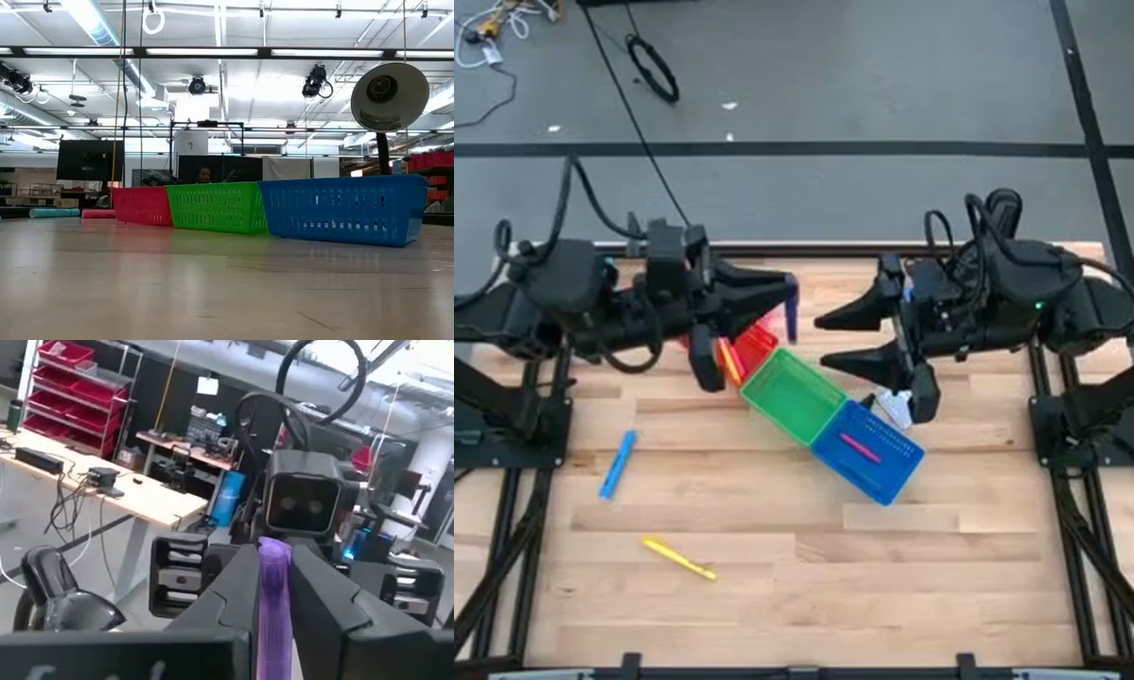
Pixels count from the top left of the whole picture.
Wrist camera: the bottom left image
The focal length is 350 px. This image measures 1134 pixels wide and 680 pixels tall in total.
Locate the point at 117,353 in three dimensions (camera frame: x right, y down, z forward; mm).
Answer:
(-1552, -2230, 5003)

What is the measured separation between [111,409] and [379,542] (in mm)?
3915

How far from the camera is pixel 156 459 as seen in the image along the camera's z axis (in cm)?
484.3

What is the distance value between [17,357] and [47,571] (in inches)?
222.35

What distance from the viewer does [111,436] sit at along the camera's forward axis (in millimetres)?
4998

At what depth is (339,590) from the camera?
0.073 m

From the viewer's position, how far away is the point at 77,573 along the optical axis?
2636 millimetres

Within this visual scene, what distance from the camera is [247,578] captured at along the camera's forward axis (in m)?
0.081

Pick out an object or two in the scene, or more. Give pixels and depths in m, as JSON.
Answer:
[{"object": "purple marker", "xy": [274, 603], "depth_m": 0.102}]

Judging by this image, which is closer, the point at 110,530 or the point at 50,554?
the point at 50,554

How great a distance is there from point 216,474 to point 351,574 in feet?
15.150

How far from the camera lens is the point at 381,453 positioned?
4639mm

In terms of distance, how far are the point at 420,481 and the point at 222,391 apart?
2.890 metres

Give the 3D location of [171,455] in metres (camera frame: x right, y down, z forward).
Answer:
(-0.722, -0.723, 4.656)

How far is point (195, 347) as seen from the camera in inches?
197.07

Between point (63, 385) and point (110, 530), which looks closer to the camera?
point (110, 530)

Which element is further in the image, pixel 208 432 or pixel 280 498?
pixel 208 432

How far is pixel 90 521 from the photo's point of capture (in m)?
3.400
